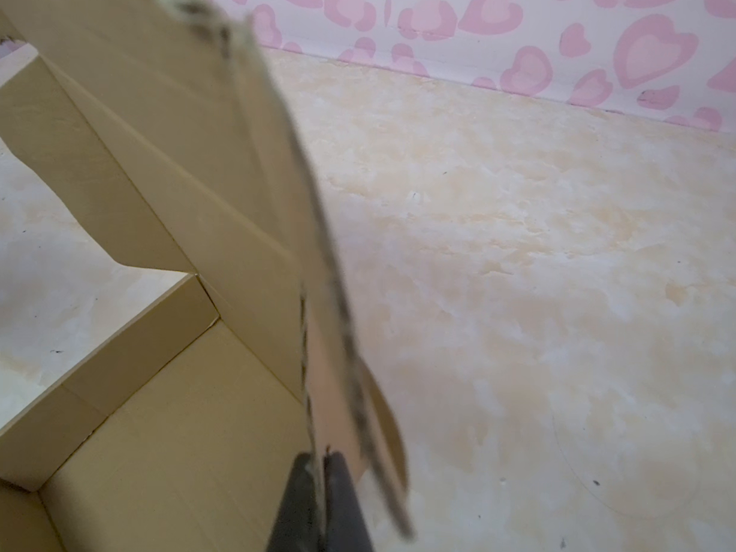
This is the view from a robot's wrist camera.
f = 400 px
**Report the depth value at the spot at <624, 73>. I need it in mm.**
It's 507 mm away.

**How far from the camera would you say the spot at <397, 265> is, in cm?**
About 35.9 cm.

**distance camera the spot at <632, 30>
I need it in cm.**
Estimated at 47.4 cm.

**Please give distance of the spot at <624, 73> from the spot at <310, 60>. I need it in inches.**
roughly 15.3 in

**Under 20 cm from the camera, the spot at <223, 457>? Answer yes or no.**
no

